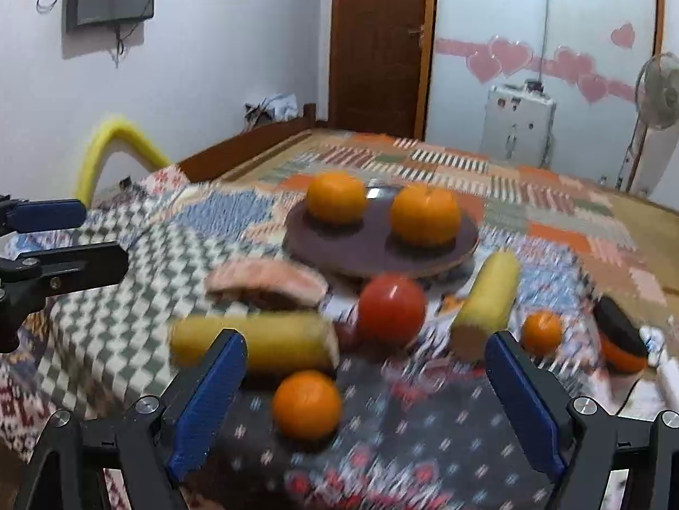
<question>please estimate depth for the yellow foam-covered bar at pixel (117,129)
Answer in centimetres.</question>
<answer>Maybe 105.2 cm.</answer>
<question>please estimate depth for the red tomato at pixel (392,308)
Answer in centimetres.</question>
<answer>Maybe 21.3 cm.</answer>
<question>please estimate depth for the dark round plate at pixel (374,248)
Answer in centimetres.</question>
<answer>Maybe 33.0 cm.</answer>
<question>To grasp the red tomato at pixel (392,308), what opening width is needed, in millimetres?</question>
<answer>Probably around 45 mm.</answer>
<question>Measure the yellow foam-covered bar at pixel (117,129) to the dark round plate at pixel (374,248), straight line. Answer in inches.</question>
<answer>Best guess: 52.2 in.</answer>
